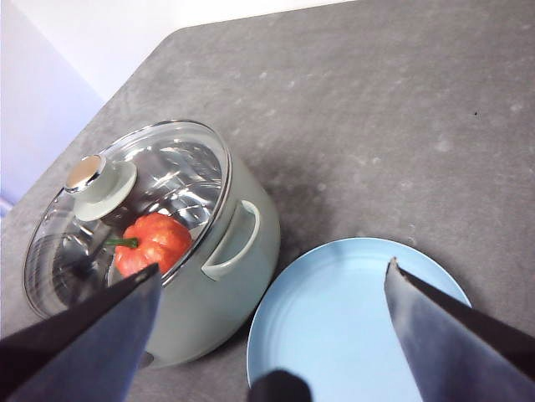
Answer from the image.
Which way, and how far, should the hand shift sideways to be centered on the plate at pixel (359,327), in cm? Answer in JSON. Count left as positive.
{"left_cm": -7.9}

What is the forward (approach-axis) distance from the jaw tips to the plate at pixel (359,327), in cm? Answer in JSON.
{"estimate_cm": 16.8}

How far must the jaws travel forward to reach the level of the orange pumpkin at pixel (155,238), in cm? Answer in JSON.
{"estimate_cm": 22.6}

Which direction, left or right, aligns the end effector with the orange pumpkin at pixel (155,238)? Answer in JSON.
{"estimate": "left"}

